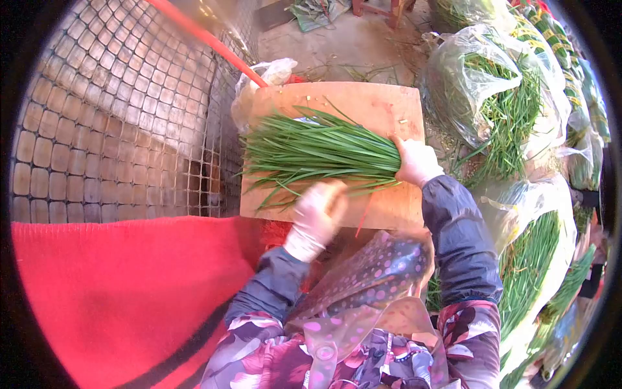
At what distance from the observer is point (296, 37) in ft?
2.549

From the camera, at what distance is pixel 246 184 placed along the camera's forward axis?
48.4 centimetres

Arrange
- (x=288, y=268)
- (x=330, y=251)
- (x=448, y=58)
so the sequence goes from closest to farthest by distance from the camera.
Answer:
(x=288, y=268) < (x=448, y=58) < (x=330, y=251)

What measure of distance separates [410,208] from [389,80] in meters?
0.586

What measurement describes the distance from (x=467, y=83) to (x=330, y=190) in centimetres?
42.3

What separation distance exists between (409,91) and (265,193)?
45.3cm

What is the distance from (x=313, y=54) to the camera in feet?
2.498

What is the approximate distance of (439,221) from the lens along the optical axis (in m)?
0.252

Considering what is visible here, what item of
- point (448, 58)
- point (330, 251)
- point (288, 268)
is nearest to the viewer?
point (288, 268)

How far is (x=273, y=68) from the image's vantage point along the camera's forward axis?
22.38 inches

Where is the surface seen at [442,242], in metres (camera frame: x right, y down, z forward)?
(0.192, 0.072, 0.245)

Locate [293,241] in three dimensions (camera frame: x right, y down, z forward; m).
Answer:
(-0.032, 0.079, 0.319)

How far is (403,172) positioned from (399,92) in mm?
237

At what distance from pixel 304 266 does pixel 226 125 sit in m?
0.518

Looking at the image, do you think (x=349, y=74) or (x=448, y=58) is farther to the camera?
(x=349, y=74)

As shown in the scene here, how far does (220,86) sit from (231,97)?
0.196 ft

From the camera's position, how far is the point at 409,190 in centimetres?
41.6

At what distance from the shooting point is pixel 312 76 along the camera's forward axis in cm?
75.9

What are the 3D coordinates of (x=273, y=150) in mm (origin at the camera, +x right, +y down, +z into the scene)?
(-93, -102, 456)

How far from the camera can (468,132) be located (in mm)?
441

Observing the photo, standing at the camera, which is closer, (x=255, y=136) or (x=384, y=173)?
(x=384, y=173)

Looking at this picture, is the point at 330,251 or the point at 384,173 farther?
the point at 330,251

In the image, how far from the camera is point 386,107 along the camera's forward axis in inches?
17.05
